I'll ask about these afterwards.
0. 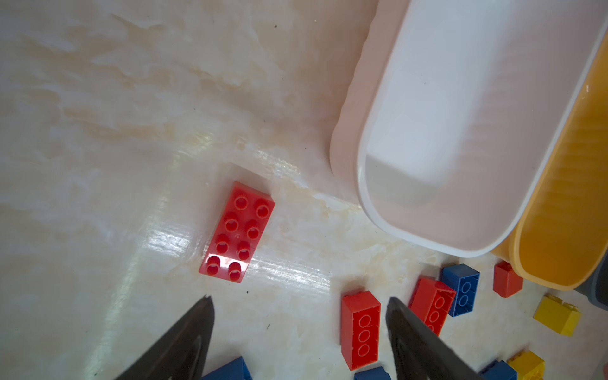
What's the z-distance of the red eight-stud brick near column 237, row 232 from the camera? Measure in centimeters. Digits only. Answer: 15.5
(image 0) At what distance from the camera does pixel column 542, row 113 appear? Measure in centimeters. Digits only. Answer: 17.0
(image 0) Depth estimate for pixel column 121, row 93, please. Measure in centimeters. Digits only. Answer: 13.3
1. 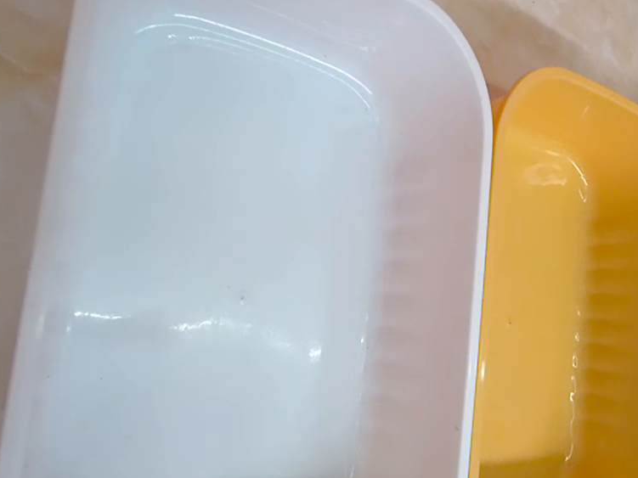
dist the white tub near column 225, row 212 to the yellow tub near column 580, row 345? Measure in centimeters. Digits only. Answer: 24.8
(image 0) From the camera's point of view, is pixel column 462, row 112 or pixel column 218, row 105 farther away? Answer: pixel column 462, row 112
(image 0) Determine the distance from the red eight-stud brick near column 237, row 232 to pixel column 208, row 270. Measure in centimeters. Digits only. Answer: 3.2
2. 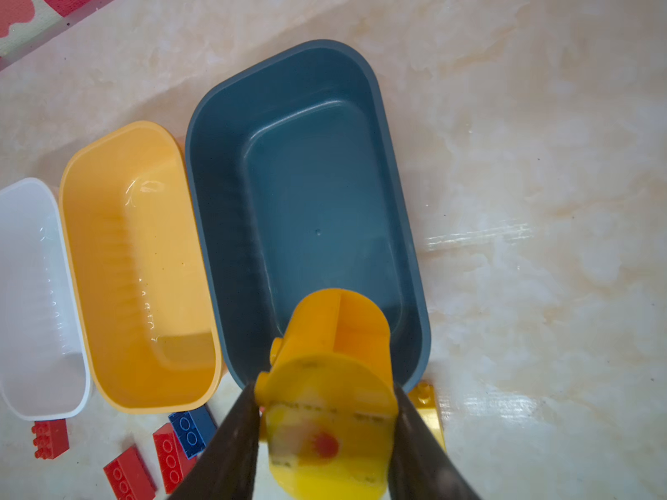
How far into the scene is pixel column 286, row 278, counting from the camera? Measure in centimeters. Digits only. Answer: 27.7
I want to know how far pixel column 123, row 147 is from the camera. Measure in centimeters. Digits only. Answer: 26.5
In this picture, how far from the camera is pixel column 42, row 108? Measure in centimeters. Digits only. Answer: 36.3
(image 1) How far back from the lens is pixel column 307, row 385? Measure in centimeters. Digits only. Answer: 27.1
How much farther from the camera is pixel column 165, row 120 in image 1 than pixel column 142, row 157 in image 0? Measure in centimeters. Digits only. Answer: 10.2
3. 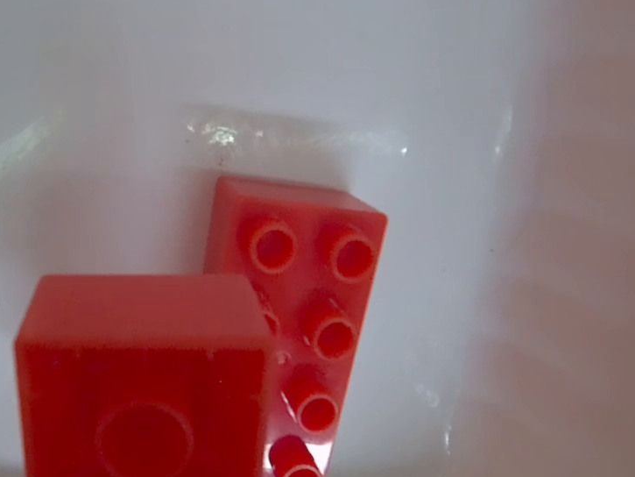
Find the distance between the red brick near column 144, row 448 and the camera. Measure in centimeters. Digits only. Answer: 7.2
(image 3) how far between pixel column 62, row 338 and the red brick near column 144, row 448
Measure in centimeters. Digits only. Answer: 1.7
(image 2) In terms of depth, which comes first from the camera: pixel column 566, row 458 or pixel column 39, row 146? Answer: pixel column 566, row 458
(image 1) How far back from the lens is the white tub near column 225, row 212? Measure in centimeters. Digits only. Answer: 25.5
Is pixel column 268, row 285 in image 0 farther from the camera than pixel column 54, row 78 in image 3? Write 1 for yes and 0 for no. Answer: 1
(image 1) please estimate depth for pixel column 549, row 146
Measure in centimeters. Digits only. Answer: 34.2
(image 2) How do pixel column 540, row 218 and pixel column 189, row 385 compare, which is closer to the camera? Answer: pixel column 540, row 218
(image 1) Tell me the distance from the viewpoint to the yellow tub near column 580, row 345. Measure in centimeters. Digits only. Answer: 35.7
